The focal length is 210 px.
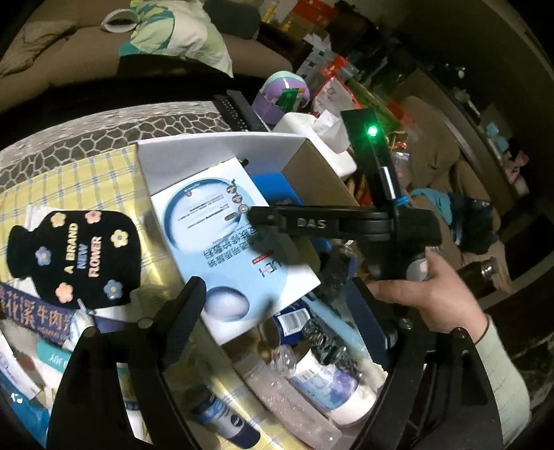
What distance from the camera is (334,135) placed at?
370mm

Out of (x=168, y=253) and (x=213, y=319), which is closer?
(x=168, y=253)

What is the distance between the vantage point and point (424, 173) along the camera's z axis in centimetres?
125.7

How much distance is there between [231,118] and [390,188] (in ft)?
1.27

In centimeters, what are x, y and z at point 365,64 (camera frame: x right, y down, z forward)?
(111.8, -201.1, 197.9)

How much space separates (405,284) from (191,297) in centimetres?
14.9

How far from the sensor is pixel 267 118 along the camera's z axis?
0.48 meters

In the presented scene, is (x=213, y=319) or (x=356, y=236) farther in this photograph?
(x=213, y=319)

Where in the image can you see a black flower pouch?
[76,256]

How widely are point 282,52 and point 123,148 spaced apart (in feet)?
4.10

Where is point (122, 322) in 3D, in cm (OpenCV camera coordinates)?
(-15.9, 10.2, 16.4)

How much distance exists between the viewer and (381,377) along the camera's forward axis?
17.8 cm

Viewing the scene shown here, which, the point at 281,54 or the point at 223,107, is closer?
the point at 223,107

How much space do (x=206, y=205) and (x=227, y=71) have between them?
2.459ft

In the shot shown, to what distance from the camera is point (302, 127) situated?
1.211 ft

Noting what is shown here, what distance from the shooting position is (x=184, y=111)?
0.37m

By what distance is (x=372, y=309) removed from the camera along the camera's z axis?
0.08 meters

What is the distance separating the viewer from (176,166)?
0.700 feet

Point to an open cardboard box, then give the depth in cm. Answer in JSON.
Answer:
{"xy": [215, 156], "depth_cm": 23.9}
